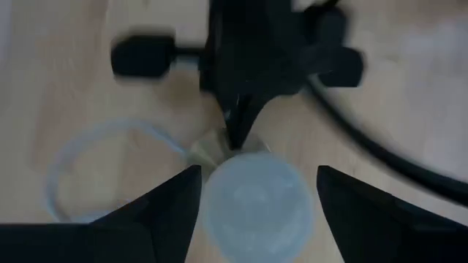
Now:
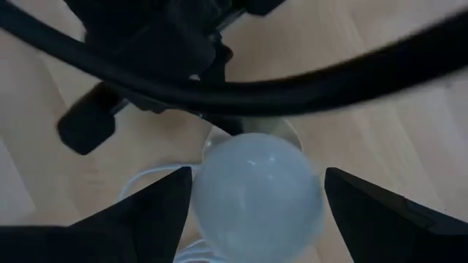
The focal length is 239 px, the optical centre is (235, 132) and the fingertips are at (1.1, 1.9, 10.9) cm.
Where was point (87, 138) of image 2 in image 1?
[132, 66]
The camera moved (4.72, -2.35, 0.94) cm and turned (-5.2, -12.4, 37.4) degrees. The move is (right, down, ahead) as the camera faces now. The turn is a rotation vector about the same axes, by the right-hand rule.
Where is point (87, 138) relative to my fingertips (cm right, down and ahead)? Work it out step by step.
In image 1: (132, 66)
Lens distortion: small
Without the rotation = (132, 66) rotated by (5.2, 12.4, -37.4) degrees = (161, 106)
Parallax in x = 161 - 87 = 74 px
Pixels from centre = 161 - 235 = -74 px
Depth = (focal length · move right - pixels from centre · move ahead) / parallax = (239 · 4.72 - (-74) · 0.94) / 74 = (1128.08 - (-69.56)) / 74 = 1197.64 / 74 = 16.2 cm
Right of the camera ≈ -10.2 cm
Down from the camera ≈ 0.4 cm
From the fingertips = (right, down, depth) - fingertips = (-10.2, 0.4, 16.2) - (1.1, 1.9, 10.9) = (-11.3, -1.5, 5.3) cm
Would the fingertips close on that exact spot? no
